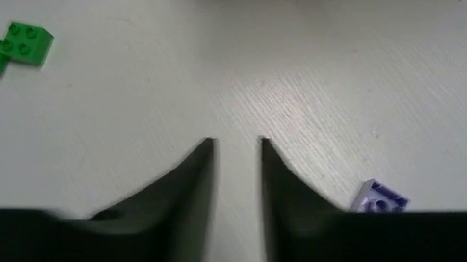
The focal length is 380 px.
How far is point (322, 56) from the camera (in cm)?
33.9
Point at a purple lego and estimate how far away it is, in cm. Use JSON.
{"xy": [376, 197], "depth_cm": 28.8}
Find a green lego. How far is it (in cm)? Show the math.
Pixel: (27, 41)
Endpoints: (19, 61), (33, 26)
Apparent size = sqrt((33 - 19)**2 + (61 - 26)**2) = 38 px
Actual size ~ 3.3 cm
Distance = focal length * actual size / apparent size = 380 * 3.3 / 38 = 33.0 cm
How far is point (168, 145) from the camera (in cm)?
32.1
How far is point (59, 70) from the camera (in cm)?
34.3
